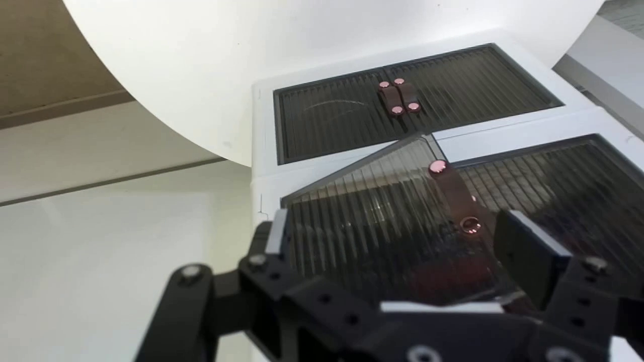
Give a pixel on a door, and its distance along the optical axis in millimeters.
(372, 221), 406 mm
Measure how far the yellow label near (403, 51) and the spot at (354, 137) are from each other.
This image doesn't seem to have a yellow label in it.
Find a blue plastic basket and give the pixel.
I can't tell, because I don't see any blue plastic basket.
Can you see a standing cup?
no
